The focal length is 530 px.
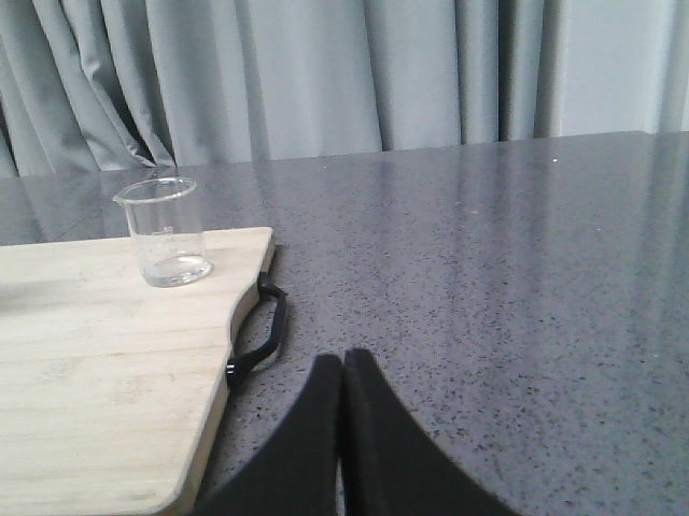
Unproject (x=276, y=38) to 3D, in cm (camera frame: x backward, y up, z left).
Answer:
(-69.2, 27.2, 9.5)

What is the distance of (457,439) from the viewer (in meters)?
0.220

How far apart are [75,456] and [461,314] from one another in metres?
0.207

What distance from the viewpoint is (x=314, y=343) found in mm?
297

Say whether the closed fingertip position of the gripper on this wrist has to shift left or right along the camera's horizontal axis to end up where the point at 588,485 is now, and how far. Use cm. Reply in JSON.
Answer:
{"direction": "right", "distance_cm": 8.6}

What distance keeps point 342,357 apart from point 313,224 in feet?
0.717

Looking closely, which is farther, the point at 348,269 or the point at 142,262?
the point at 348,269

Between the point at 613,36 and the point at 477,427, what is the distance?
2.048ft

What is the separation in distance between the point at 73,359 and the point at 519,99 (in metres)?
0.632

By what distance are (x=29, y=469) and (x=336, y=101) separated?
1.944 ft

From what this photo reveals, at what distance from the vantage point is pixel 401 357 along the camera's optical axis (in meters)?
0.277

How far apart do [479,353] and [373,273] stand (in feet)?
0.382

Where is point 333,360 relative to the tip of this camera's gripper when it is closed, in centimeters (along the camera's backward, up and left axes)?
(0.6, 0.8, 0.4)

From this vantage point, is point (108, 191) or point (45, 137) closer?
point (108, 191)

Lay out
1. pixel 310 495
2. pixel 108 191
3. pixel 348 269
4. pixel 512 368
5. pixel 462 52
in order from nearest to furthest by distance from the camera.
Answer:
pixel 310 495 → pixel 512 368 → pixel 348 269 → pixel 108 191 → pixel 462 52

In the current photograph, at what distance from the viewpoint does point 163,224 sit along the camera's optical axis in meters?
0.324

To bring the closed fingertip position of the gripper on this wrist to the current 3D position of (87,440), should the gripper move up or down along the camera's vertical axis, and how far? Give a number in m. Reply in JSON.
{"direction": "down", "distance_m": 0.044}

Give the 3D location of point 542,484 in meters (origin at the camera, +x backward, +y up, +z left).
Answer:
(-0.196, -0.088, -0.071)

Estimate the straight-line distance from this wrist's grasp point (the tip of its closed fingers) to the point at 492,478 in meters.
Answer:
0.112

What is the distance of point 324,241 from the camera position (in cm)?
44.0

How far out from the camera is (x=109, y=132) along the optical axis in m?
0.728

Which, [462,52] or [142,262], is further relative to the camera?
[462,52]

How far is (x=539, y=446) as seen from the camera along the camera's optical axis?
21.3cm

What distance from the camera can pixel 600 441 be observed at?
213 mm

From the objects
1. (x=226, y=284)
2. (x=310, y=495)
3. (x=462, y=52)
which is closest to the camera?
(x=310, y=495)

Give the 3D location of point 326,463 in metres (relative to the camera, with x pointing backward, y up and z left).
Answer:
(-0.074, -0.030, 0.003)

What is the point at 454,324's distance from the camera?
0.304 m
